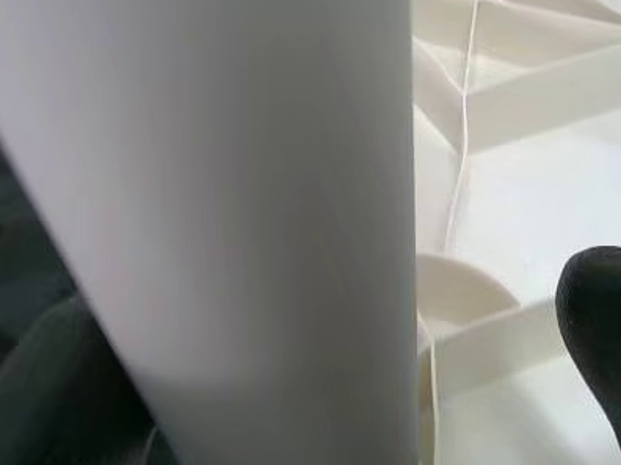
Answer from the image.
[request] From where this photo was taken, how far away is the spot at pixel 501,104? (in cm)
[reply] 27.7 cm
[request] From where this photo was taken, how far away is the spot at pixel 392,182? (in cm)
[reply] 6.5 cm
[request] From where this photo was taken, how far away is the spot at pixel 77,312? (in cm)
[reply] 7.2 cm
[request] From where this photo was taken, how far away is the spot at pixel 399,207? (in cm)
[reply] 6.7 cm
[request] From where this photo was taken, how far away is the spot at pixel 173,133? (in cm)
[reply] 5.1 cm
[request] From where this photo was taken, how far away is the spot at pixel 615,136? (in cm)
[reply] 26.8 cm
